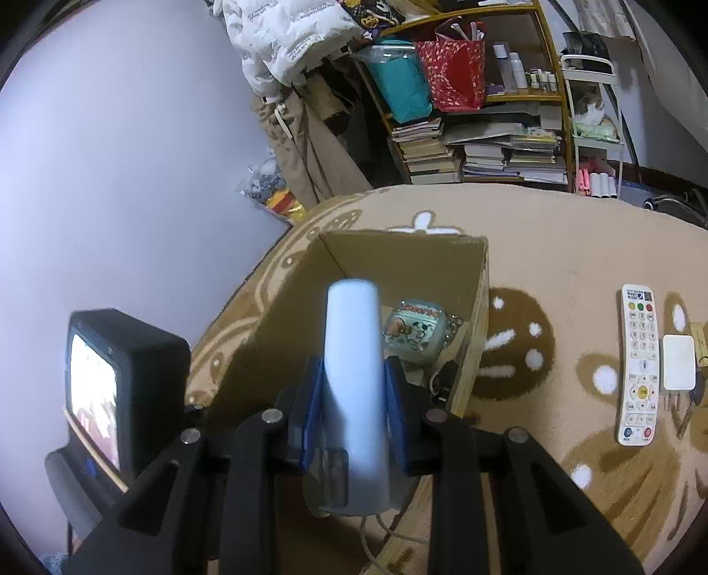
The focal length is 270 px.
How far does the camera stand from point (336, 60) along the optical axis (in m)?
0.791

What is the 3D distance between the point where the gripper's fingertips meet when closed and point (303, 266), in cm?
11.4

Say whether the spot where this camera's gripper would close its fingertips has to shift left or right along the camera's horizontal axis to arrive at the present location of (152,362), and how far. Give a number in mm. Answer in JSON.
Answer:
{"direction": "left", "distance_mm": 65}

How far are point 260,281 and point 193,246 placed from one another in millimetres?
771

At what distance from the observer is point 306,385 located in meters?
0.095

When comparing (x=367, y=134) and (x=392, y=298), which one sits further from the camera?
(x=367, y=134)

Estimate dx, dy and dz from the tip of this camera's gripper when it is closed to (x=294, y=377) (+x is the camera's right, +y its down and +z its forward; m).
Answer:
(-0.052, 0.036, 0.098)

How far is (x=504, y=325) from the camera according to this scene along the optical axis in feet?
0.726

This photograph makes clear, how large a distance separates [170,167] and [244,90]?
1.704 feet

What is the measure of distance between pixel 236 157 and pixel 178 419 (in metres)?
1.271

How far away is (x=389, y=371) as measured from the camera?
0.353ft

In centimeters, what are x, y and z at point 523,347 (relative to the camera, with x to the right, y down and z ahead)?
(14.9, 4.6, 20.0)

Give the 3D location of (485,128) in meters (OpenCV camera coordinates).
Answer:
(0.486, -0.606, 0.770)

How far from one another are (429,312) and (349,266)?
0.278 ft

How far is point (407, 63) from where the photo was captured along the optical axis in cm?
61.8

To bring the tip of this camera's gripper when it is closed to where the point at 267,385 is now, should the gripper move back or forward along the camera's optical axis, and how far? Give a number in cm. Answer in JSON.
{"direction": "forward", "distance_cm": 7.4}

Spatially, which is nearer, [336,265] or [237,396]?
[237,396]

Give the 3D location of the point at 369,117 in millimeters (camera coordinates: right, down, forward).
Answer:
(74, -744, 974)

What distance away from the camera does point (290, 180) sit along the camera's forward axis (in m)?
1.049

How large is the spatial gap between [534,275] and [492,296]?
54 millimetres

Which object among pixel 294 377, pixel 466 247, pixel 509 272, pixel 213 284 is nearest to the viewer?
pixel 466 247

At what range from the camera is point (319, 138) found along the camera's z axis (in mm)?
946

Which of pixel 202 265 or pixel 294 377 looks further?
pixel 202 265

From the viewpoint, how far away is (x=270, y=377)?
204 mm

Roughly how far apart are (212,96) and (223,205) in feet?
1.779

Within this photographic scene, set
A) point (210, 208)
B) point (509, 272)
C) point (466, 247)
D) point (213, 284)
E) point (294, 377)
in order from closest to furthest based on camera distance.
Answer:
point (466, 247)
point (294, 377)
point (509, 272)
point (210, 208)
point (213, 284)

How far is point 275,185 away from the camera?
107.7 cm
